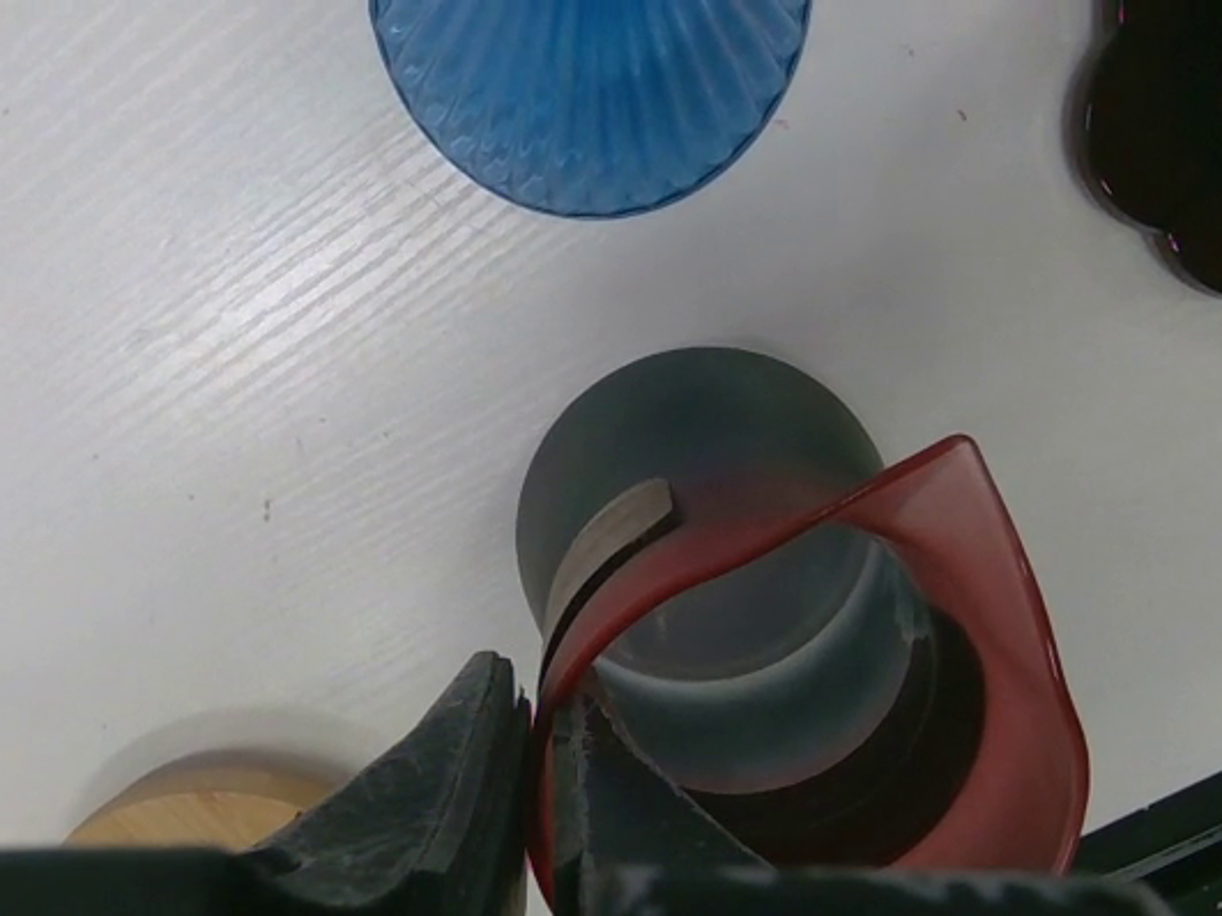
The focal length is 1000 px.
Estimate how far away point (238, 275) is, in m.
0.235
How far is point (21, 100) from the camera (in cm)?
22.3
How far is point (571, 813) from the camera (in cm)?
8.7
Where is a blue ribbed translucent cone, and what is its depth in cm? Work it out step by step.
Location: (592, 102)
Endpoints: (408, 108), (774, 108)
Size in the image = 774 − 408 = 366 px
Actual size ≈ 8.1 cm
Depth = focal length × actual size ÷ size in the image = 1000 × 8.1 ÷ 366 = 22.1 cm
